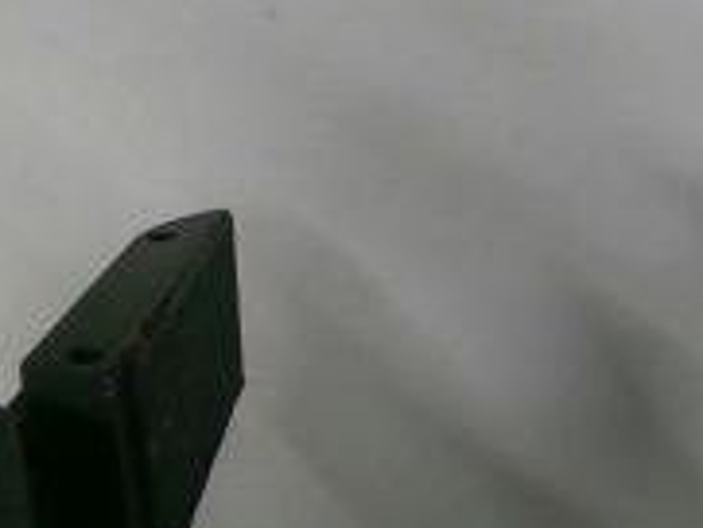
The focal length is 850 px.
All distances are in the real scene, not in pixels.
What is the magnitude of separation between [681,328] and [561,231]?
2.3 centimetres

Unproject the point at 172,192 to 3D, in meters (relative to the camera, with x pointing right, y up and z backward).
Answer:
(-0.026, 0.011, -0.128)

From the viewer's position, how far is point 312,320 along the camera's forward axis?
0.406 ft

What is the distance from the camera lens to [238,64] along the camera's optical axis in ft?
0.430

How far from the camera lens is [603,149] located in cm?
12.6

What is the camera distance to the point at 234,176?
128 millimetres

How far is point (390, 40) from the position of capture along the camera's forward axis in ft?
0.428

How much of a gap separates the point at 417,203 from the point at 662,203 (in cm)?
3.7

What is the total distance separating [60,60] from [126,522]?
8.6 cm

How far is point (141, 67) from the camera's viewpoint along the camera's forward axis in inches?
5.19

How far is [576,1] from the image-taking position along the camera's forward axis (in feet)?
0.426

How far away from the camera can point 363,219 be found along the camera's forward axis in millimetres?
126

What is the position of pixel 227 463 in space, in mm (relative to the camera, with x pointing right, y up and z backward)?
(-17, -28, -121)

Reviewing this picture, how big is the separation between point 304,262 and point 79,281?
3.3 cm

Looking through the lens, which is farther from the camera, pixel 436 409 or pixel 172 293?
pixel 436 409

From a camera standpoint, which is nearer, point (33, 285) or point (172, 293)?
point (172, 293)

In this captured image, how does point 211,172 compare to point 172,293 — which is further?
point 211,172

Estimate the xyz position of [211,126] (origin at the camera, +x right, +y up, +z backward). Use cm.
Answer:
(-2.1, 2.1, -13.0)

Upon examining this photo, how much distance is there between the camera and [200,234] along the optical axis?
90 millimetres

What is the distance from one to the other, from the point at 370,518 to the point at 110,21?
85mm

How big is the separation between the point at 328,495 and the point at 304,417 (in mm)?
11
